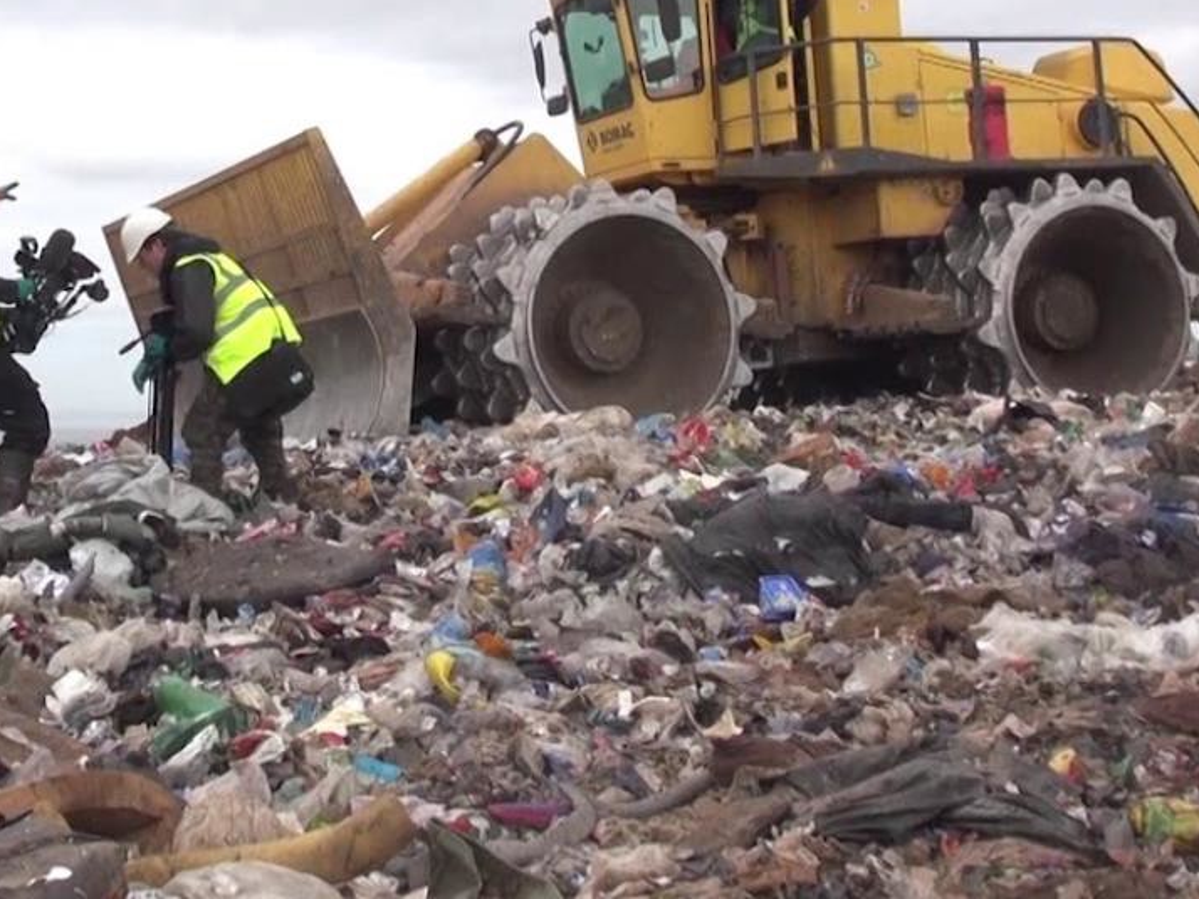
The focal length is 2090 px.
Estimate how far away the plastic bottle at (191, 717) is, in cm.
481.2
